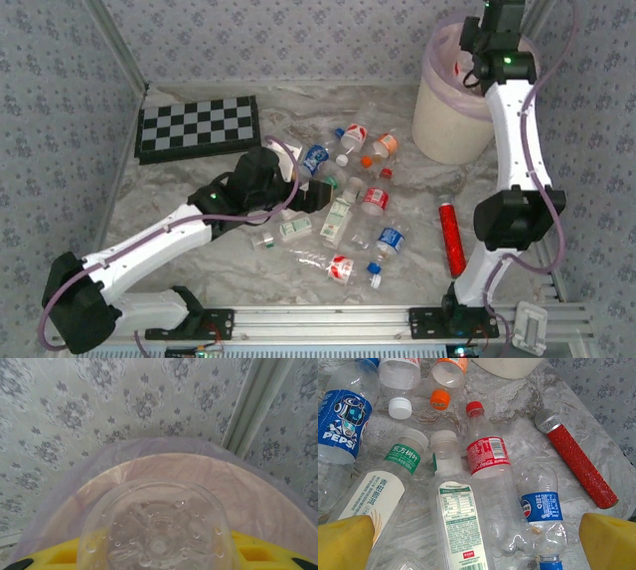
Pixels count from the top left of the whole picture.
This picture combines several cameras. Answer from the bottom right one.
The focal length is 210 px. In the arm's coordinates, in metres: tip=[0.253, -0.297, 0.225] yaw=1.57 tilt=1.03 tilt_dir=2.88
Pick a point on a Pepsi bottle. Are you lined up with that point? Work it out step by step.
Pepsi bottle: pixel (338, 422)
Where the gripper would land if lowered vertically: (409, 552)
Error right in the image ≈ -0.108 m
Error up in the image ≈ 0.126 m
Image right, in the arm's axes = (cos(yaw), sin(yaw)) = (cos(1.57), sin(1.57)) = (0.001, 1.000)
Image up, in the arm's axes = (-sin(yaw), cos(yaw)) = (-1.000, 0.001)
Move = error right × image right + error up × image up = -0.108 × (0.001, 1.000) + 0.126 × (-1.000, 0.001) = (-0.126, -0.108) m
Target = tip + move = (0.253, -0.297) + (-0.126, -0.108) = (0.127, -0.405) m
Length of the move = √((-0.126)² + (-0.108)²) = 0.166 m
Lined up (within 0.02 m)? 0.166 ≥ 0.02, so no
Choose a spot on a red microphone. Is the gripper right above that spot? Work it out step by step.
Red microphone: pixel (578, 460)
Where the gripper would land if lowered vertically: (409, 552)
Error right in the image ≈ 0.296 m
Error up in the image ≈ 0.169 m
Image right, in the arm's axes = (cos(yaw), sin(yaw)) = (cos(1.57), sin(1.57)) = (0.001, 1.000)
Image up, in the arm's axes = (-sin(yaw), cos(yaw)) = (-1.000, 0.001)
Move = error right × image right + error up × image up = 0.296 × (0.001, 1.000) + 0.169 × (-1.000, 0.001) = (-0.169, 0.296) m
Target = tip + move = (0.253, -0.297) + (-0.169, 0.296) = (0.084, -0.001) m
Length of the move = √((-0.169)² + 0.296²) = 0.341 m
Lined up (within 0.02 m)? 0.341 ≥ 0.02, so no
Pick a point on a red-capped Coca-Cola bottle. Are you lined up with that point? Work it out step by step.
Red-capped Coca-Cola bottle: pixel (486, 464)
Where the gripper would land if lowered vertically: (409, 552)
Error right in the image ≈ 0.081 m
Error up in the image ≈ 0.112 m
Image right, in the arm's axes = (cos(yaw), sin(yaw)) = (cos(1.57), sin(1.57)) = (0.001, 1.000)
Image up, in the arm's axes = (-sin(yaw), cos(yaw)) = (-1.000, 0.001)
Move = error right × image right + error up × image up = 0.081 × (0.001, 1.000) + 0.112 × (-1.000, 0.001) = (-0.112, 0.081) m
Target = tip + move = (0.253, -0.297) + (-0.112, 0.081) = (0.141, -0.216) m
Length of the move = √((-0.112)² + 0.081²) = 0.138 m
Lined up (within 0.02 m)? 0.138 ≥ 0.02, so no
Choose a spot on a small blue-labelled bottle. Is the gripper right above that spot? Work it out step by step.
Small blue-labelled bottle: pixel (541, 508)
Where the gripper would land if lowered vertically: (409, 552)
Error right in the image ≈ 0.171 m
Error up in the image ≈ 0.060 m
Image right, in the arm's axes = (cos(yaw), sin(yaw)) = (cos(1.57), sin(1.57)) = (0.001, 1.000)
Image up, in the arm's axes = (-sin(yaw), cos(yaw)) = (-1.000, 0.001)
Move = error right × image right + error up × image up = 0.171 × (0.001, 1.000) + 0.060 × (-1.000, 0.001) = (-0.060, 0.171) m
Target = tip + move = (0.253, -0.297) + (-0.060, 0.171) = (0.193, -0.126) m
Length of the move = √((-0.060)² + 0.171²) = 0.181 m
Lined up (within 0.02 m)? 0.181 ≥ 0.02, so no
